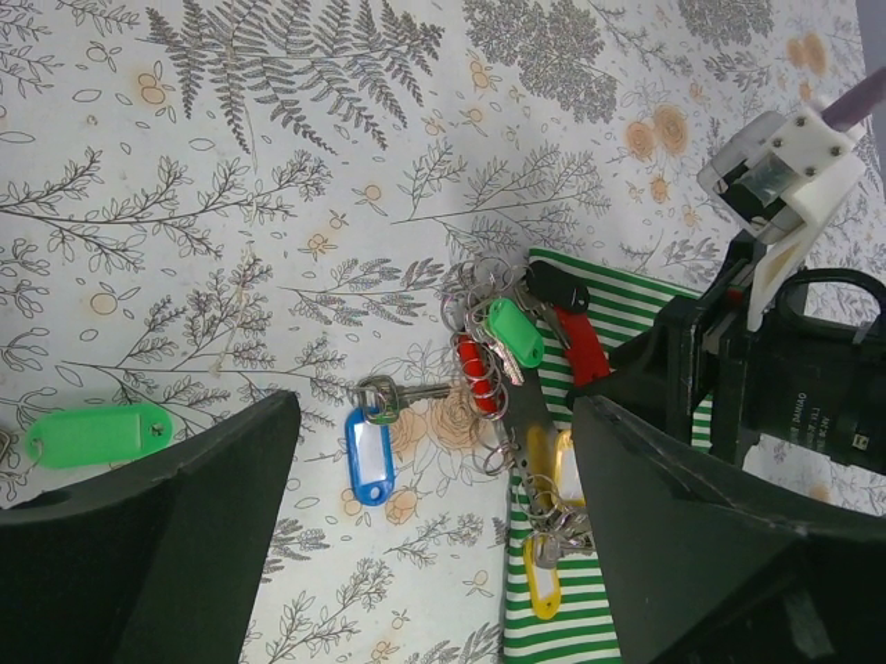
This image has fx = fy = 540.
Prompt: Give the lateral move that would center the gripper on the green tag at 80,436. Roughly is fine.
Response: For the green tag at 80,436: 0.14 meters to the left.

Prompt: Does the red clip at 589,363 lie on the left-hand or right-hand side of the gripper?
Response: Right, no doubt.

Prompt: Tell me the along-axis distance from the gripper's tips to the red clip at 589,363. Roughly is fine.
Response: That'd be 0.12 meters.

